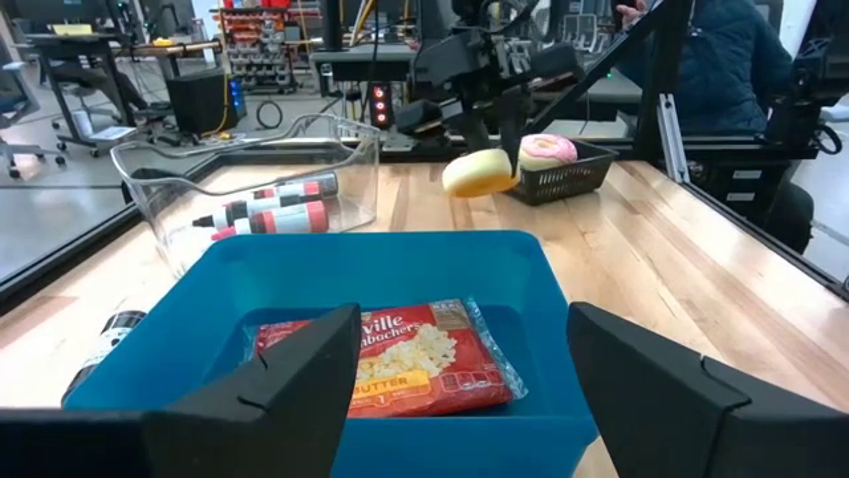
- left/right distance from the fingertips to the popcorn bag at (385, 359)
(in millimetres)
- 39 millimetres to the left.
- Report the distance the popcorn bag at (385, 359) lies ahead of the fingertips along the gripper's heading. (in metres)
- 0.146 metres.
